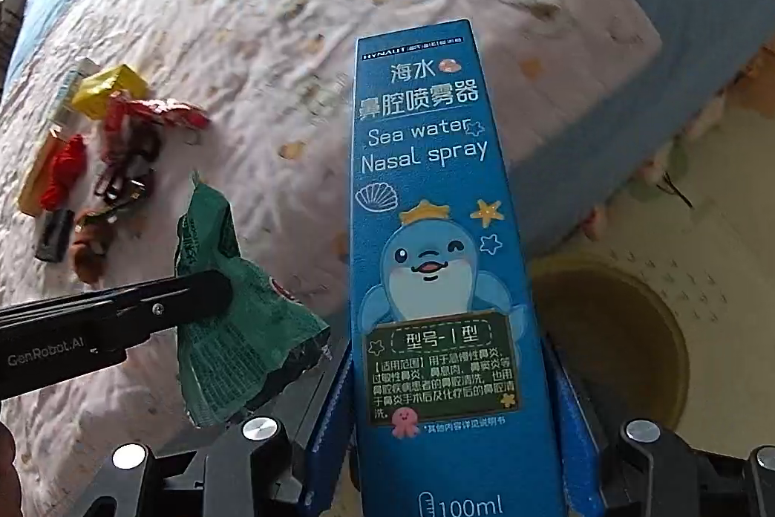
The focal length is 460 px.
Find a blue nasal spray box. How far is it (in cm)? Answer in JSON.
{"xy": [459, 463], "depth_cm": 8.9}
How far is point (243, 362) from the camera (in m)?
0.17
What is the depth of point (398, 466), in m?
0.09
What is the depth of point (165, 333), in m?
0.34
